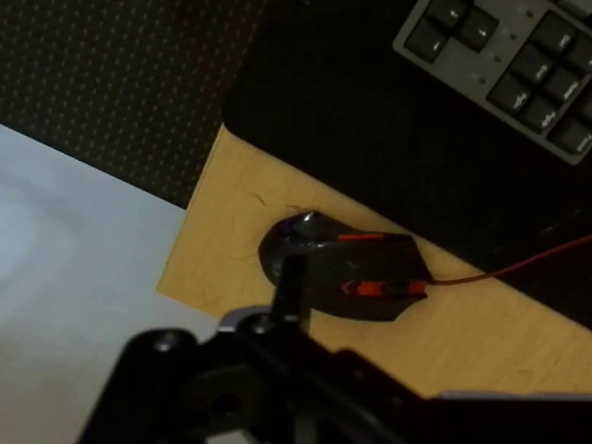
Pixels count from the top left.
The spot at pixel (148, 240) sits 1.108 m from the camera.
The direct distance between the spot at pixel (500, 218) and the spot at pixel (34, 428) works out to 0.582 m.
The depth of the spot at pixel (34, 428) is 0.659 m.
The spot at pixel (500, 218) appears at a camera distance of 0.349 m.
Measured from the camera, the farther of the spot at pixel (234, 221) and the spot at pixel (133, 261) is the spot at pixel (133, 261).
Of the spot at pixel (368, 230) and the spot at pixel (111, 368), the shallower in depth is the spot at pixel (368, 230).
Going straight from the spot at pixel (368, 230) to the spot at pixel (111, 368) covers 0.543 m.
